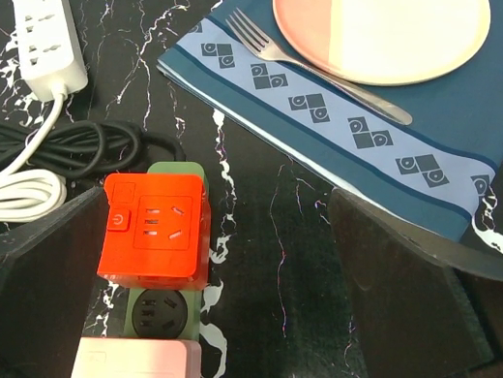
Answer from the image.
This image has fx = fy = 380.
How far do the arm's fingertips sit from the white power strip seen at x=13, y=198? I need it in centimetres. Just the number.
22.2
